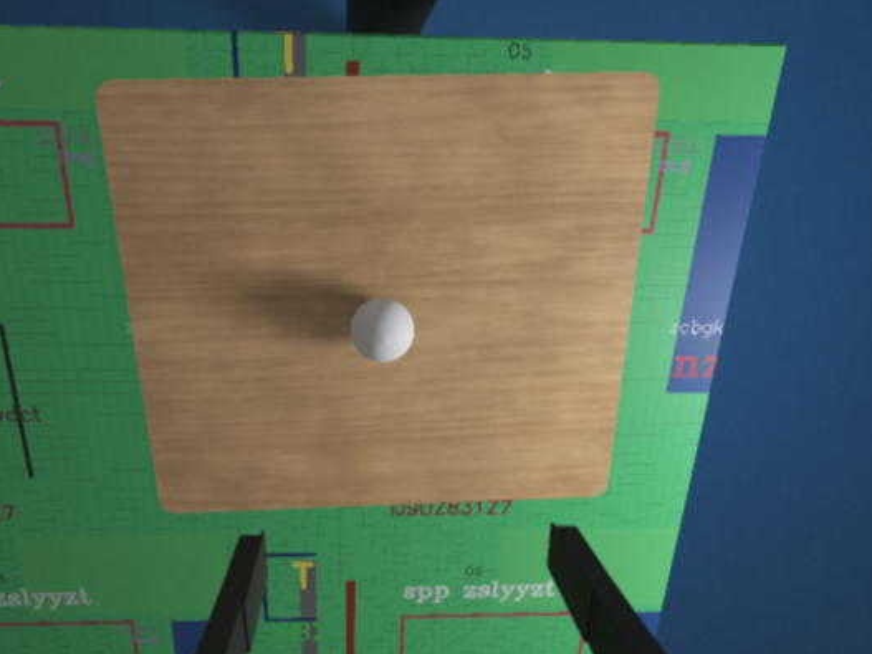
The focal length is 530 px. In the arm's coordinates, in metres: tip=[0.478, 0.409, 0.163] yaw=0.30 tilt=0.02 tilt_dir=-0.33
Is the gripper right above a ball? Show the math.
Ball: at (381, 330)
Where the gripper would land: (371, 328)
Offset right in the image ≈ 0.005 m
Offset up in the image ≈ -0.001 m
Image right, in the arm's axes = (cos(yaw), sin(yaw)) = (cos(0.30), sin(0.30)) = (0.955, 0.296)
Image up, in the arm's axes = (-sin(yaw), cos(yaw)) = (-0.296, 0.955)
Move = offset right * image right + offset up * image up = 0.005 * (0.955, 0.296) + (-0.001) * (-0.296, 0.955) = (0.005, 0.001) m
Goal = tip + move = (0.478, 0.409) + (0.005, 0.001) = (0.483, 0.410) m
Distance to move = sqrt(0.005^2 + 0.001^2) = 0.005 m
Lined up (within 0.02 m)? 0.005 < 0.02, so yes
